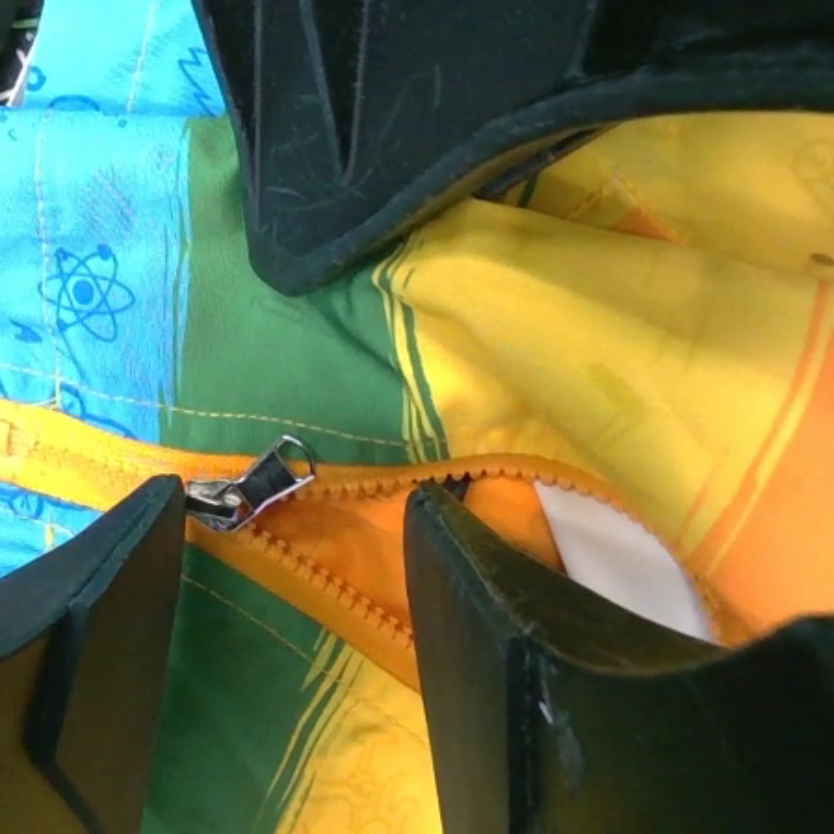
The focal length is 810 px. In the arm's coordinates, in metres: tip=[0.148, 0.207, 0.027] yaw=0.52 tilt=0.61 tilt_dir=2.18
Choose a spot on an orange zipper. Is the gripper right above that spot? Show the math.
Orange zipper: pixel (49, 454)
Where the gripper would land: (288, 495)
Gap right in the image ≈ -0.049 m
Gap up in the image ≈ 0.003 m
Image right, in the arm's axes = (cos(yaw), sin(yaw)) = (cos(0.52), sin(0.52)) = (0.868, 0.497)
Image up, in the arm's axes = (-sin(yaw), cos(yaw)) = (-0.497, 0.868)
Move = gap right · image right + gap up · image up = -0.049 · (0.868, 0.497) + 0.003 · (-0.497, 0.868) = (-0.044, -0.022) m
Target = tip + move = (0.148, 0.207) + (-0.044, -0.022) = (0.104, 0.185) m
Distance to move = √((-0.044)² + (-0.022)²) = 0.049 m
Lined up (within 0.02 m)? 0.049 ≥ 0.02, so no
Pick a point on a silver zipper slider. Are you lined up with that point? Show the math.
Silver zipper slider: pixel (229, 500)
Where the gripper would land: (288, 495)
Gap right in the image ≈ -0.011 m
Gap up in the image ≈ -0.002 m
Image right, in the arm's axes = (cos(yaw), sin(yaw)) = (cos(0.52), sin(0.52)) = (0.868, 0.497)
Image up, in the arm's axes = (-sin(yaw), cos(yaw)) = (-0.497, 0.868)
Move = gap right · image right + gap up · image up = -0.011 · (0.868, 0.497) + (-0.002) · (-0.497, 0.868) = (-0.009, -0.007) m
Target = tip + move = (0.148, 0.207) + (-0.009, -0.007) = (0.139, 0.200) m
Distance to move = √((-0.009)² + (-0.007)²) = 0.011 m
Lined up (within 0.02 m)? 0.011 < 0.02, so yes
